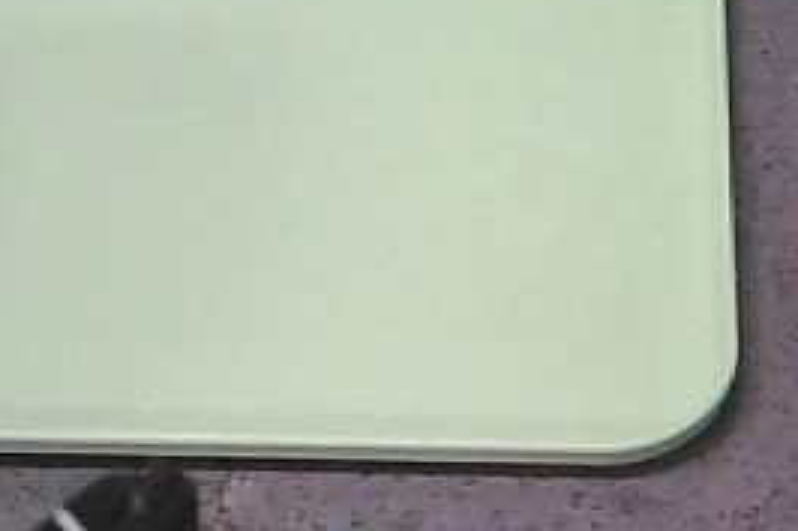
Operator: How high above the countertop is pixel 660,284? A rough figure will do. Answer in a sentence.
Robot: Pixel 660,284 is 0cm above the countertop.
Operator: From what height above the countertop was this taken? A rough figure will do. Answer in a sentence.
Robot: The camera is 30cm above the countertop.
